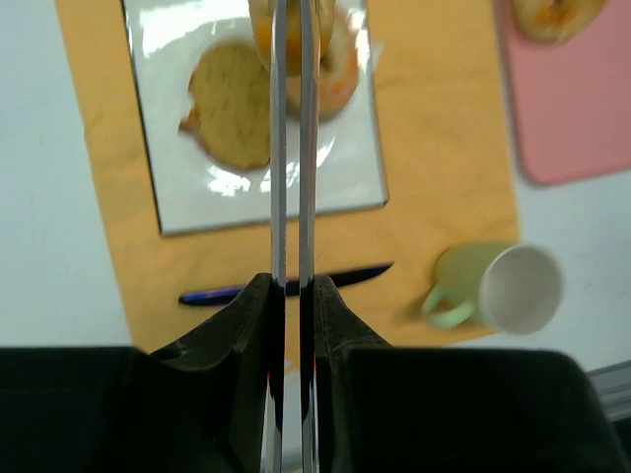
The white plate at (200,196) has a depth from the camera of 0.36 meters.
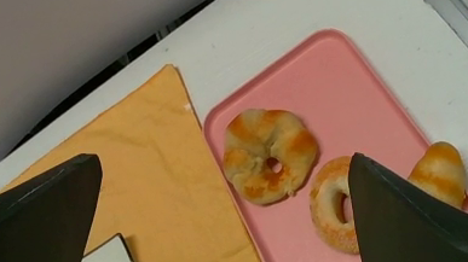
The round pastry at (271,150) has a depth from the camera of 0.55 meters.
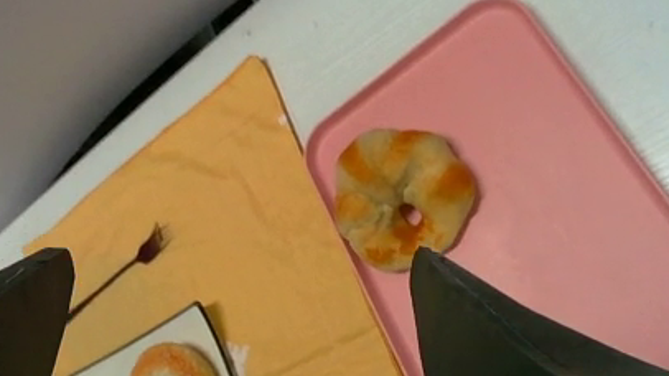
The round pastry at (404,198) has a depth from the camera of 0.50 meters.
